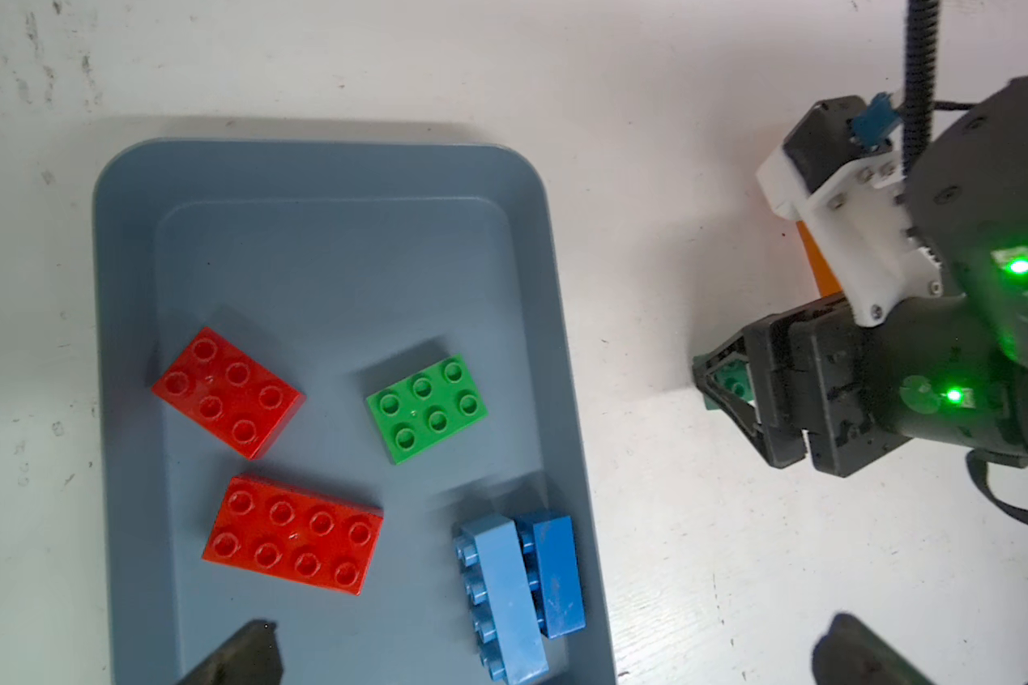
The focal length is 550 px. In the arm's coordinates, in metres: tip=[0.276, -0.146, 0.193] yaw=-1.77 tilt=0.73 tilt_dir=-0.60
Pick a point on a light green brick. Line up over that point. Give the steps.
Light green brick: at (427, 408)
Going straight down, the gripper lands at: (430, 519)
Gap right in the image ~ -0.006 m
Gap up in the image ~ 0.049 m
Image right, in the arm's axes = (cos(yaw), sin(yaw)) = (cos(-1.77), sin(-1.77)) = (-0.198, -0.980)
Image up, in the arm's axes = (-sin(yaw), cos(yaw)) = (0.980, -0.198)
Move = gap right * image right + gap up * image up = -0.006 * (-0.198, -0.980) + 0.049 * (0.980, -0.198) = (0.049, -0.004) m
Goal = tip + move = (0.276, -0.146) + (0.049, -0.004) = (0.325, -0.150) m
Distance to move = sqrt(0.049**2 + (-0.004)**2) = 0.049 m
Lined up already (within 0.02 m)? 0.049 >= 0.02, so no
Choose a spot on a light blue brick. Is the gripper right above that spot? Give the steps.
Light blue brick: at (501, 602)
Going straight down, the gripper lands at: (430, 519)
Gap right in the image ~ 0.028 m
Gap up in the image ~ -0.030 m
Image right, in the arm's axes = (cos(yaw), sin(yaw)) = (cos(-1.77), sin(-1.77)) = (-0.198, -0.980)
Image up, in the arm's axes = (-sin(yaw), cos(yaw)) = (0.980, -0.198)
Move = gap right * image right + gap up * image up = 0.028 * (-0.198, -0.980) + (-0.030) * (0.980, -0.198) = (-0.035, -0.021) m
Goal = tip + move = (0.276, -0.146) + (-0.035, -0.021) = (0.241, -0.167) m
Distance to move = sqrt((-0.035)**2 + (-0.021)**2) = 0.041 m
Lined up (within 0.02 m)? 0.041 >= 0.02, so no
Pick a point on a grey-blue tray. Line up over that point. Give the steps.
Grey-blue tray: at (121, 361)
Going straight down, the gripper lands at: (430, 519)
Gap right in the image ~ -0.124 m
Gap up in the image ~ 0.063 m
Image right, in the arm's axes = (cos(yaw), sin(yaw)) = (cos(-1.77), sin(-1.77)) = (-0.198, -0.980)
Image up, in the arm's axes = (-sin(yaw), cos(yaw)) = (0.980, -0.198)
Move = gap right * image right + gap up * image up = -0.124 * (-0.198, -0.980) + 0.063 * (0.980, -0.198) = (0.086, 0.109) m
Goal = tip + move = (0.276, -0.146) + (0.086, 0.109) = (0.362, -0.037) m
Distance to move = sqrt(0.086**2 + 0.109**2) = 0.139 m
Lined up already (within 0.02 m)? 0.139 >= 0.02, so no
